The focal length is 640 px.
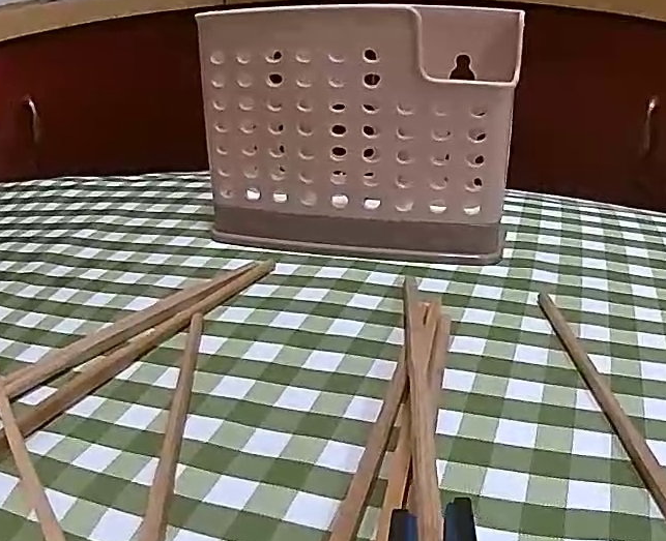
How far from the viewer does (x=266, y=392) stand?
256 mm

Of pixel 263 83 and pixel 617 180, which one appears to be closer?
pixel 263 83

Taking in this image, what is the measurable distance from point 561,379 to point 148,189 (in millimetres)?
394

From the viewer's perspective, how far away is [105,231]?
447mm

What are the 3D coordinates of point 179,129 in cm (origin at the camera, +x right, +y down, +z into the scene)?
(-24.9, -23.0, 99.3)

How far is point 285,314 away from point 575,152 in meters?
0.488

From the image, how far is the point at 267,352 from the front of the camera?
11.16 inches

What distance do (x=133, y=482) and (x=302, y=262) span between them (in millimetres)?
191

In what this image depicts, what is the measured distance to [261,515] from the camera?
0.191m

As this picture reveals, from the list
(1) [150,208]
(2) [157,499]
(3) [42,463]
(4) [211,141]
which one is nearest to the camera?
(2) [157,499]

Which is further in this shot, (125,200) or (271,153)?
(125,200)

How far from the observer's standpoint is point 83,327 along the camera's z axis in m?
0.316

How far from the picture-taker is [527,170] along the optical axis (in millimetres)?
723

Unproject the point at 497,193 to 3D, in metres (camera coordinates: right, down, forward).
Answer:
(0.091, -0.045, 0.349)

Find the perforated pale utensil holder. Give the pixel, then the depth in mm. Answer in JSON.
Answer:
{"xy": [355, 129], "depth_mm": 348}

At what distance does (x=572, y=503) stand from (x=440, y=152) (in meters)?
0.211

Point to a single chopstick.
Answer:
[422, 460]

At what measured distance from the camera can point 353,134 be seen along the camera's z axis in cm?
34.9

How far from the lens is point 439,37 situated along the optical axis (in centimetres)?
36.9
